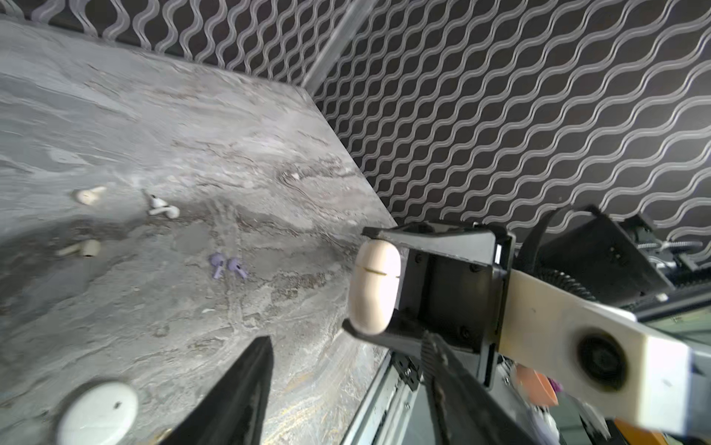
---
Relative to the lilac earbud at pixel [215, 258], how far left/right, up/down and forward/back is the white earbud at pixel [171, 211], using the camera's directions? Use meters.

left by 0.056 m, then up by 0.064 m, then back by 0.011 m

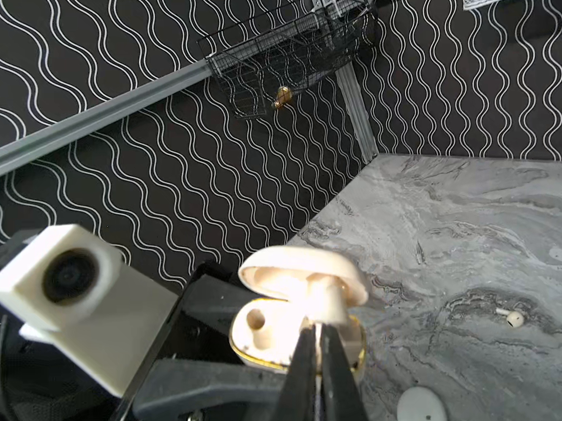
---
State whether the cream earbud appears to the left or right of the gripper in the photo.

right

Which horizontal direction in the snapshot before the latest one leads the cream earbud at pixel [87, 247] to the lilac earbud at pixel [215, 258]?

right

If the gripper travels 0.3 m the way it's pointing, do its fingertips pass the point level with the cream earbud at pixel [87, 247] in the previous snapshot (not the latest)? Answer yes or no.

yes

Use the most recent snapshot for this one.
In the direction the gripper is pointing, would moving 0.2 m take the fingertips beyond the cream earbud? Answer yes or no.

yes

